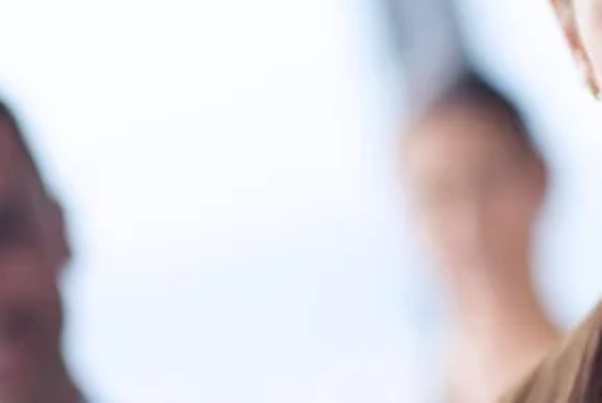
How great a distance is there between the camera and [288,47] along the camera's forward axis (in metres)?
4.22

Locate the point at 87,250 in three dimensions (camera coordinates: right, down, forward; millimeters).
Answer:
(-276, 63, 4045)

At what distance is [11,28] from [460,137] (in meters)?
0.65

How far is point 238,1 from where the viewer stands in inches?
165

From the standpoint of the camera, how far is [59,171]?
3.96m

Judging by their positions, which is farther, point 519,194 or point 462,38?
point 462,38

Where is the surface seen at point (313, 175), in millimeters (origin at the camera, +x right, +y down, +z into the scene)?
(17, -36, 4249)

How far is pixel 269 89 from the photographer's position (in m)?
4.20

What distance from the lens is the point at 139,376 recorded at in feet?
13.4

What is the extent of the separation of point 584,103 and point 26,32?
2.57 ft

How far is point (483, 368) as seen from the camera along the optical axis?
373cm

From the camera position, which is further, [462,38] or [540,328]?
[462,38]

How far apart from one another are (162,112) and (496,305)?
64 cm

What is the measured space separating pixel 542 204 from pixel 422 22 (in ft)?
2.24

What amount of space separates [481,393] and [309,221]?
0.64 m

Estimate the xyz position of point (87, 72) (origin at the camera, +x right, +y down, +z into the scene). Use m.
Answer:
(-0.28, -0.17, 4.05)

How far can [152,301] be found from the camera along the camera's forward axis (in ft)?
13.4

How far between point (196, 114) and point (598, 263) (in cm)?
61

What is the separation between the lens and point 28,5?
4.03m

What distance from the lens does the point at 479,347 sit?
12.4 feet
